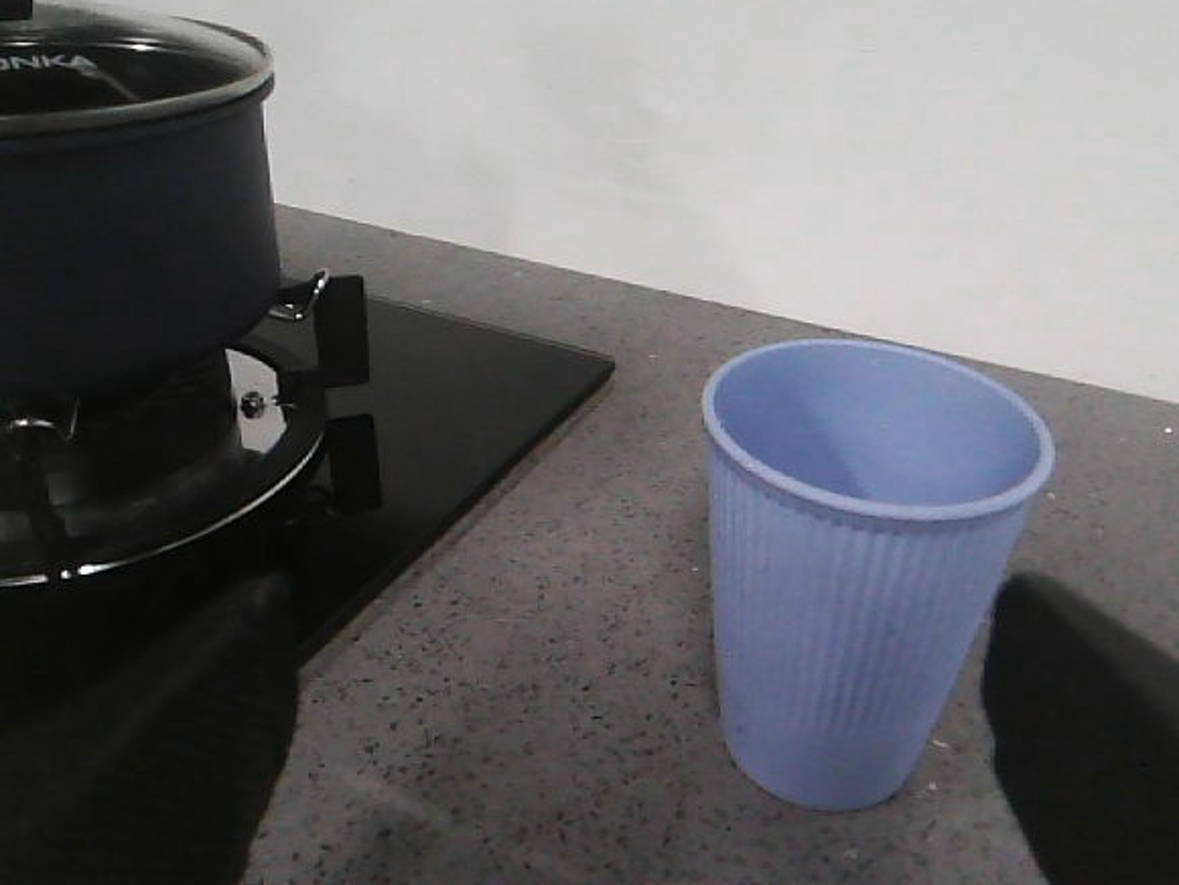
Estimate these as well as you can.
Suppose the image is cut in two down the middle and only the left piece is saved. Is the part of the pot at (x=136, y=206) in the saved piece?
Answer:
yes
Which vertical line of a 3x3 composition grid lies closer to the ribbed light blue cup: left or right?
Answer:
right
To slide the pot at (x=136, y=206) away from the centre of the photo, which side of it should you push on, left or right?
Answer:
right
